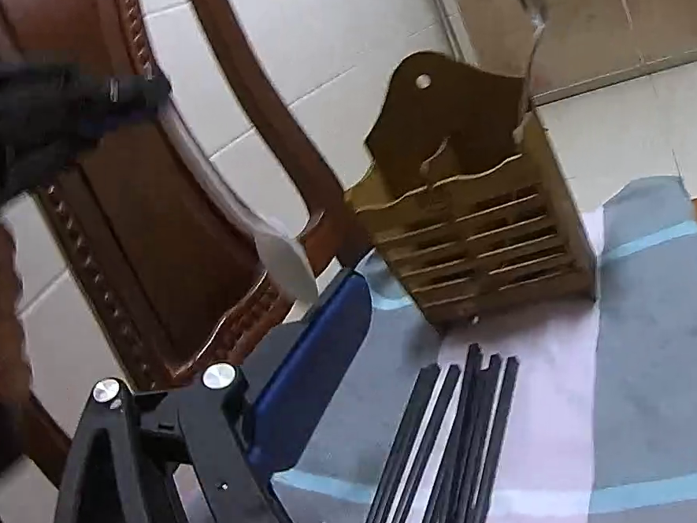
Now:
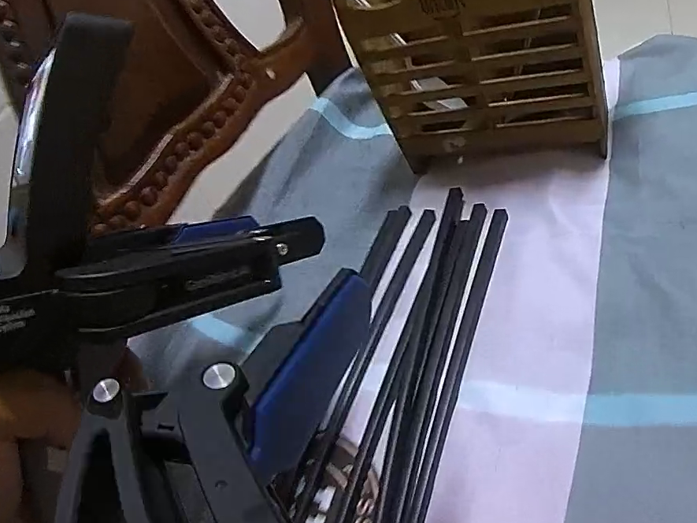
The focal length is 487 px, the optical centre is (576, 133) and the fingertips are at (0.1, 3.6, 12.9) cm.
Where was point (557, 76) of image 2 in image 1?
[538, 242]
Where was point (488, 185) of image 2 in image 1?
[499, 338]
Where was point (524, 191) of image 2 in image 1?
[528, 339]
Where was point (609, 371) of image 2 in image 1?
[608, 470]
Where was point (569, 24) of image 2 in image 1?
[539, 200]
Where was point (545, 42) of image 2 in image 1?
[523, 217]
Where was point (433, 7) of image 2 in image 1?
[427, 202]
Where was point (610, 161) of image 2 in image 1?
[600, 302]
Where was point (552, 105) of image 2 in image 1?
[540, 266]
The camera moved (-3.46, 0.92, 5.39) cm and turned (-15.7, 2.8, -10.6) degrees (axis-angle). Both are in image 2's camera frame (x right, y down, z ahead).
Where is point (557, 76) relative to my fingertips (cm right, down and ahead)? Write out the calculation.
Match in image 1: (538, 242)
Lens distortion: small
Without the rotation = (538, 242) rotated by (15.7, -2.8, 10.6) degrees = (508, 97)
Disparity in x = 508 − 557 = -49 px
Pixels from centre = 508 − 576 = -68 px
Depth = (focal length × move right − pixels from centre × move ahead) / disparity = (487 × (-3.46) − (-68) × 5.39) / (-49) = (-1685.02 − (-366.52)) / (-49) = -1318.5 / (-49) = 26.9 cm
Right of the camera = (x − centre x) × depth / focal length = (557 − 576) × 26.9 / 487 = -1.0 cm
Down from the camera = (y − centre y) × depth / focal length = (76 − 133) × 26.9 / 487 = -3.1 cm
Offset = (right, down, depth) − fingertips = (-1.0, -3.1, 26.9) − (0.1, 3.6, 12.9) = (-1.1, -6.7, 14.0) cm
Is that point where the fingertips would close? no
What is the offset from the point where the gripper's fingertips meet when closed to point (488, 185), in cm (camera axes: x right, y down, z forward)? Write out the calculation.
Match in image 1: (499, 338)
Lens distortion: too large to triangulate
Estimated depth ≈ 30.3 cm
Right of the camera = (x − centre x) × depth / focal length = (488 − 576) × 30.3 / 487 = -5.5 cm
Down from the camera = (y − centre y) × depth / focal length = (185 − 133) × 30.3 / 487 = 3.2 cm
Offset = (right, down, depth) − fingertips = (-5.5, 3.2, 30.3) − (0.1, 3.6, 12.9) = (-5.6, -0.4, 17.4) cm
Is that point where the fingertips would close? no
